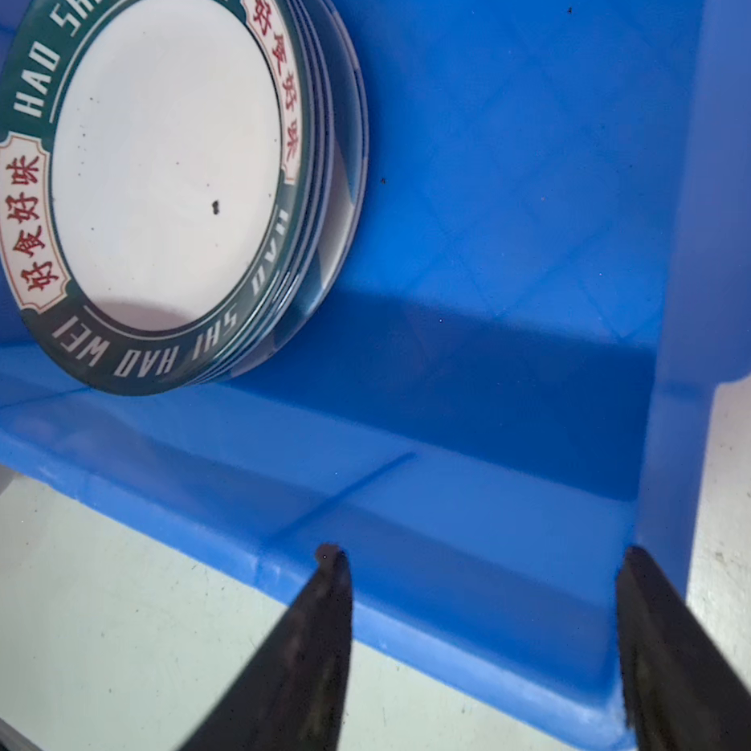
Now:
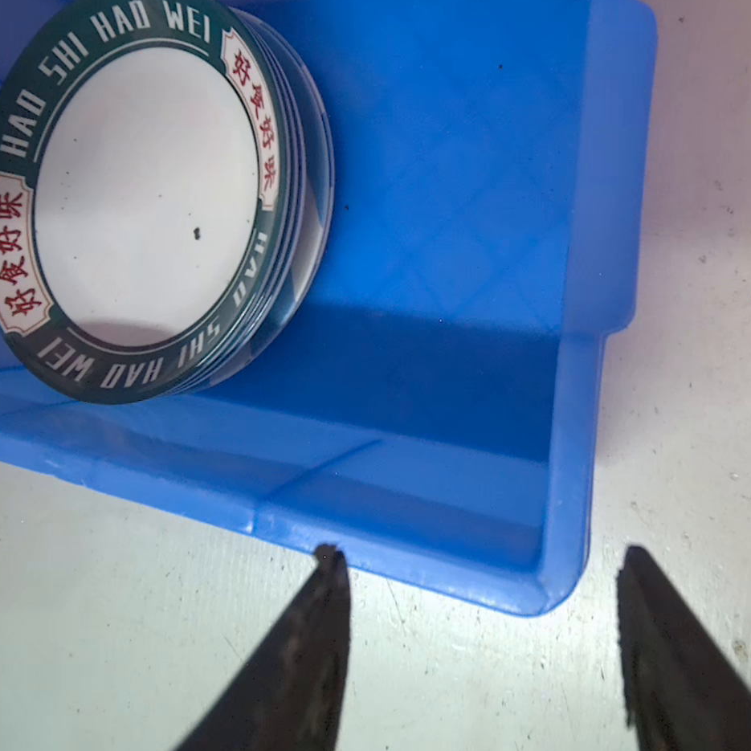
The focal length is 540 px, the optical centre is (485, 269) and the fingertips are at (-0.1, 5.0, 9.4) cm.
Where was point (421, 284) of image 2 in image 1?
[466, 274]
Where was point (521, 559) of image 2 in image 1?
[587, 669]
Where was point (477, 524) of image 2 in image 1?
[527, 599]
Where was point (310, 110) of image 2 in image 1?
[340, 64]
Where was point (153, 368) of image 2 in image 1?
[167, 357]
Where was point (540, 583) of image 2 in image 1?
[610, 714]
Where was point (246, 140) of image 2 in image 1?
[268, 101]
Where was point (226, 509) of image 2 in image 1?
[226, 551]
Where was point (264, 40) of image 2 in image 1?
out of view
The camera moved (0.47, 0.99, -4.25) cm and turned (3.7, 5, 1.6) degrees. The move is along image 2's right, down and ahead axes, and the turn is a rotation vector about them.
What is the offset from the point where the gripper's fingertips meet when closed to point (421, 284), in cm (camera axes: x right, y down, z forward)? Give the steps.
In image 1: (466, 274)
Lens distortion: small
Corrected for the turn = (466, 274) rotated by (-3.7, -5, -1.6) degrees = (419, 310)
Shift in y = 310 - 284 = 26 px
Pixels from centre = 310 - 269 = 41 px
Depth = (focal length * move down - pixels from centre * move ahead) / shift = (540 * 0.99 - 41 * (-4.25)) / 26 = (534.6 - (-174.25)) / 26 = 708.85 / 26 = 27.3 cm
Right of the camera = (x - centre x) * depth / focal length = (421 - 485) * 27.3 / 540 = -3.2 cm
Down from the camera = (y - centre y) * depth / focal length = (284 - 269) * 27.3 / 540 = 0.8 cm
Offset = (right, down, depth) - fingertips = (-3.2, 0.8, 27.3) - (-0.1, 5.0, 9.4) = (-3.1, -4.2, 17.9) cm
Between the fingers? no
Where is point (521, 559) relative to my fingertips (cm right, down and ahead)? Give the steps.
In image 1: (587, 669)
Lens distortion: small
Corrected for the turn = (587, 669) rotated by (-3.7, -5, -1.6) degrees = (555, 717)
Shift in y = 717 - 559 = 158 px
Pixels from centre = 717 - 269 = 448 px
Depth = (focal length * move down - pixels from centre * move ahead) / shift = (540 * 0.99 - 448 * (-4.25)) / 158 = (534.6 - (-1904)) / 158 = 2438.6 / 158 = 15.4 cm
Right of the camera ~ 1.0 cm
Down from the camera ~ 7.8 cm
Offset = (right, down, depth) - fingertips = (1.0, 7.8, 15.4) - (-0.1, 5.0, 9.4) = (1.1, 2.8, 6.0) cm
Between the fingers? no
